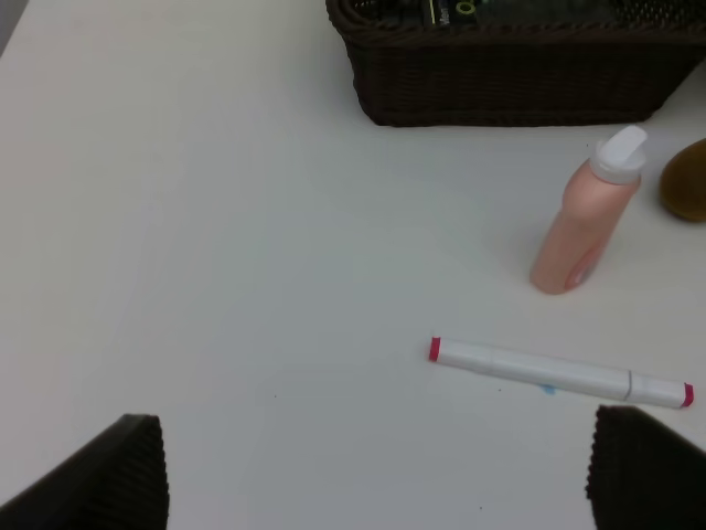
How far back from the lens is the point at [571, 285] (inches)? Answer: 17.5 inches
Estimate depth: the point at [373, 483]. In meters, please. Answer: 0.372 meters
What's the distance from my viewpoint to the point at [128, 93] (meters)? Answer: 0.540 meters
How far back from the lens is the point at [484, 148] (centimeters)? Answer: 52.5 centimeters
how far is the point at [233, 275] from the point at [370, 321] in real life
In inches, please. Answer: 3.8 inches
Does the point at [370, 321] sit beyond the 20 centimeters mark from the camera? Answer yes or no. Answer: Yes
